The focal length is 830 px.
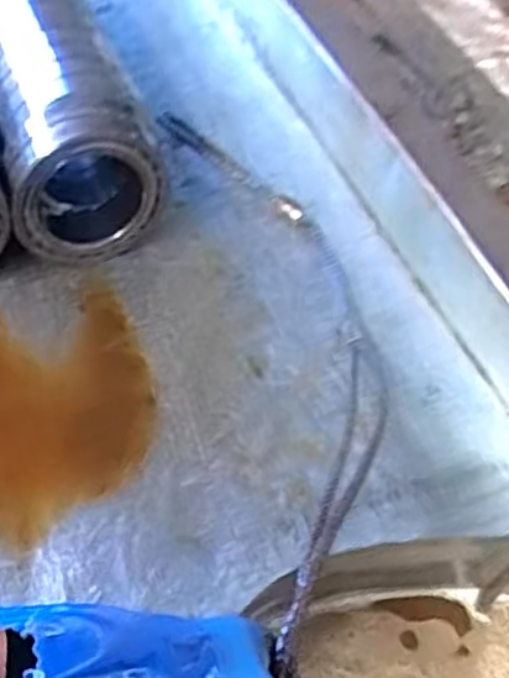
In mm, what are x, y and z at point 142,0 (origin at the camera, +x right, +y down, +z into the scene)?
(-184, -529, 1383)

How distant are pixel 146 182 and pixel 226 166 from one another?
7.36 inches

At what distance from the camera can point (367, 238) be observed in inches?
42.43

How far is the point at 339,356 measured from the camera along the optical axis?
96.5 cm

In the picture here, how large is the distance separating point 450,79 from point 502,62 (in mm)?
331

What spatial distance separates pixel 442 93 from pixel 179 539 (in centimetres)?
79.5

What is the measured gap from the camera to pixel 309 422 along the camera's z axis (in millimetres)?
898

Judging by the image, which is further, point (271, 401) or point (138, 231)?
point (138, 231)

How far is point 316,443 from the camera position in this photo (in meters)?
0.879

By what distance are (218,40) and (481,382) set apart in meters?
0.662

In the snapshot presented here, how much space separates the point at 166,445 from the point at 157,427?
0.025 m

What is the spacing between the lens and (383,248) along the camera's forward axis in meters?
1.073

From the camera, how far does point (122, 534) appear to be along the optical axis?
79.1 cm

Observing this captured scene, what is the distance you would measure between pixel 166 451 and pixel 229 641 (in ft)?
1.502

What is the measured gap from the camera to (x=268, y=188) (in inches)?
43.51

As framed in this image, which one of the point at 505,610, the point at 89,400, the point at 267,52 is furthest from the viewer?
the point at 267,52

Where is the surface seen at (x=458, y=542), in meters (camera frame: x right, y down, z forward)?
(0.138, 0.141, 0.575)

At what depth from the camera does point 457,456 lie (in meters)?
0.897

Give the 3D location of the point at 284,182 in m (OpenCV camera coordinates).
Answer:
(0.035, -0.200, 1.134)

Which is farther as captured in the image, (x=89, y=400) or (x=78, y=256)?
(x=78, y=256)

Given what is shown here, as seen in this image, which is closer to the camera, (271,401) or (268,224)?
(271,401)

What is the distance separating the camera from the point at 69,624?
33.0 centimetres

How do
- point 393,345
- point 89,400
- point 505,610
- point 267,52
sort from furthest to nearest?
point 267,52 → point 393,345 → point 89,400 → point 505,610
